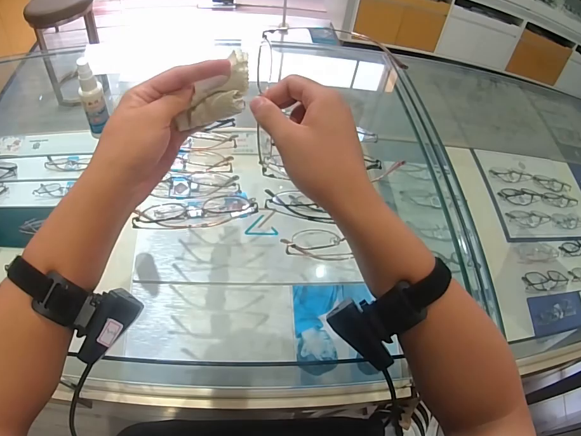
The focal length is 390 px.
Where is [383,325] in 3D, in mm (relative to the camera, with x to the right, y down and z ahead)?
(80, 89, 315)

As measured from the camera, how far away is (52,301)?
0.830 feet

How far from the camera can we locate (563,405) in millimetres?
1241

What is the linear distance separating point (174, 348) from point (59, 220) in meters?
0.314

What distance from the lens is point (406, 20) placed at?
2063 mm

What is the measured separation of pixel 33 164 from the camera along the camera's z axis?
0.643 metres

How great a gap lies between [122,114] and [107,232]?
0.317ft

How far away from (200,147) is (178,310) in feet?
0.821

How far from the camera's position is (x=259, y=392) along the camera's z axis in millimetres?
518

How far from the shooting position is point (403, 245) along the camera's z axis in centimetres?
29.3

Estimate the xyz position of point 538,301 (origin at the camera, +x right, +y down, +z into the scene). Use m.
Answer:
(0.512, 0.162, 0.665)

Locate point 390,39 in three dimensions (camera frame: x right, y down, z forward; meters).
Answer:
(0.653, -1.084, 2.180)

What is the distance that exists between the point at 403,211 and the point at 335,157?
0.453 m

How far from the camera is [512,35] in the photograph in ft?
6.781

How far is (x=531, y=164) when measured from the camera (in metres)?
0.882

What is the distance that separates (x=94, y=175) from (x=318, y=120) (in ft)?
0.590

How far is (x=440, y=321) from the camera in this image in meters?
0.288
